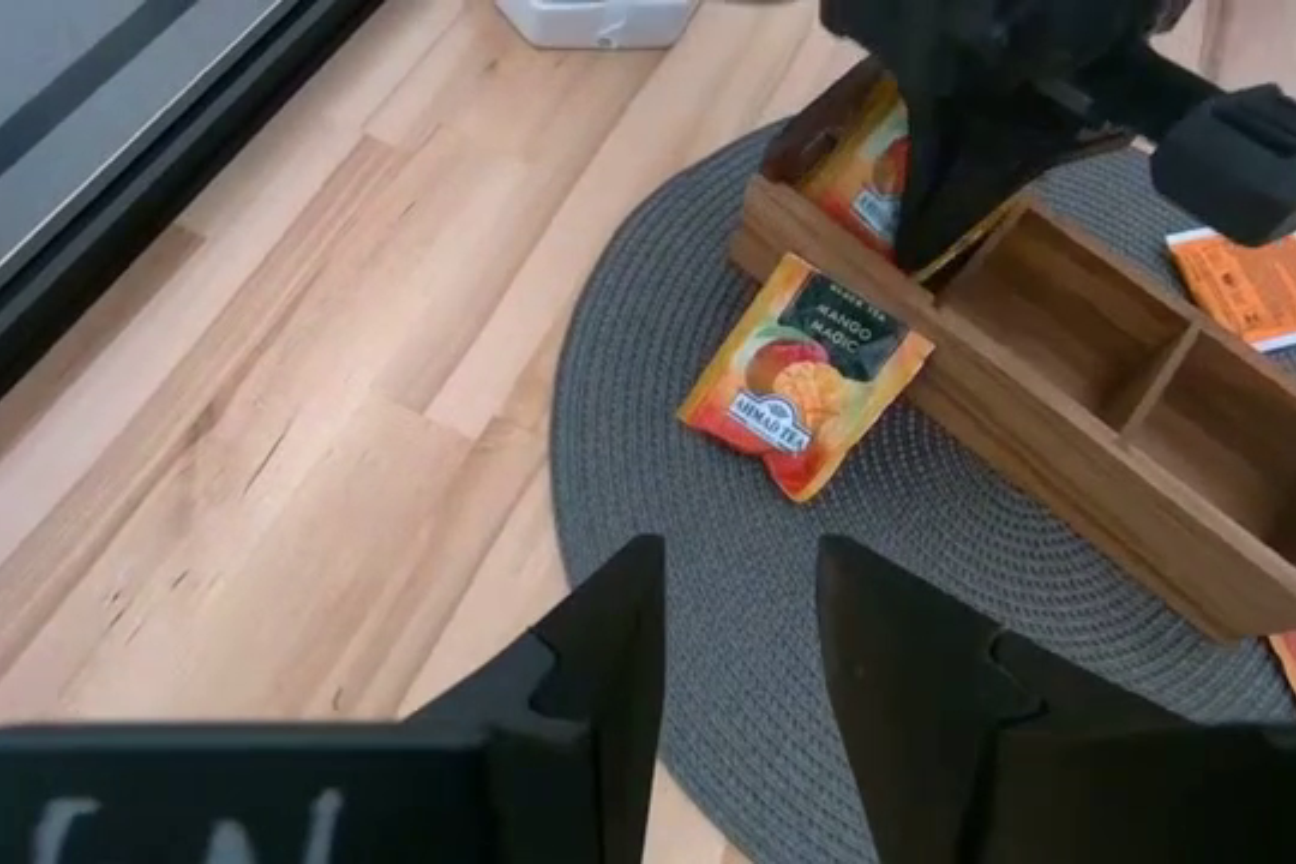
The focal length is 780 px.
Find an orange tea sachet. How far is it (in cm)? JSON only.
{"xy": [819, 358], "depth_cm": 28.7}
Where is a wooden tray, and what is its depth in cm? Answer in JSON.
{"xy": [1198, 464], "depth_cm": 30.6}
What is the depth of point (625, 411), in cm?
29.6
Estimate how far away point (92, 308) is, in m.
0.29
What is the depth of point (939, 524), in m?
0.29
